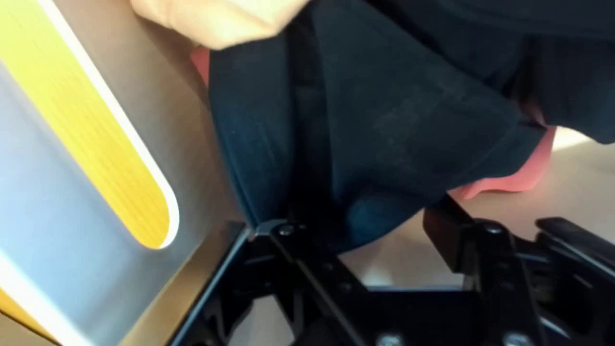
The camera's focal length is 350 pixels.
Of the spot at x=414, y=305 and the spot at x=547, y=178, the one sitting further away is the spot at x=547, y=178.
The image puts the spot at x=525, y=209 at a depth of nineteen centimetres.
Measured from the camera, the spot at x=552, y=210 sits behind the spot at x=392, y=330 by eleven centimetres.
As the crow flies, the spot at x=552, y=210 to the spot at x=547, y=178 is three centimetres.
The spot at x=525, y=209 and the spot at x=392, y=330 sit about fifteen centimetres from each other.
